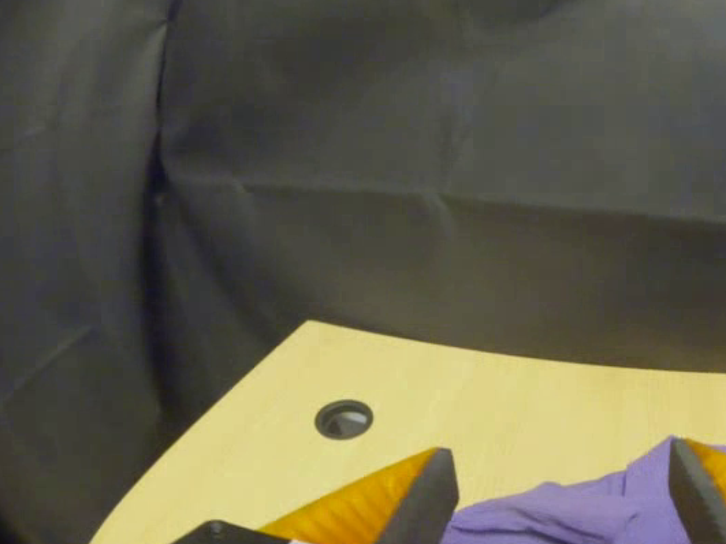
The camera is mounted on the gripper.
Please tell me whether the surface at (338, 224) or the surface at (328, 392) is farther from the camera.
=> surface at (338, 224)
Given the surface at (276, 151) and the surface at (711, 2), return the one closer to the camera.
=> surface at (711, 2)
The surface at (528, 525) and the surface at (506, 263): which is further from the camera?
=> surface at (506, 263)
